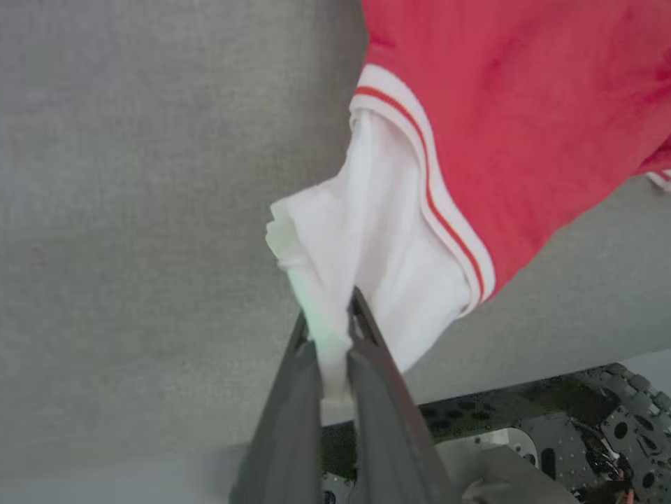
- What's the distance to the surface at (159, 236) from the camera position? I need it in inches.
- approximately 7 in
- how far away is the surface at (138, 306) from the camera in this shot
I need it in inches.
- approximately 7 in
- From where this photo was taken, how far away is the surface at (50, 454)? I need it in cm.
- approximately 19 cm
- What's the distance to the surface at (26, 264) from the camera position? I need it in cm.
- approximately 17 cm
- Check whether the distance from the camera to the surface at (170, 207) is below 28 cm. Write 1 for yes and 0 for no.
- 1
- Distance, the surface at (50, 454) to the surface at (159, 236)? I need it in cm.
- approximately 14 cm
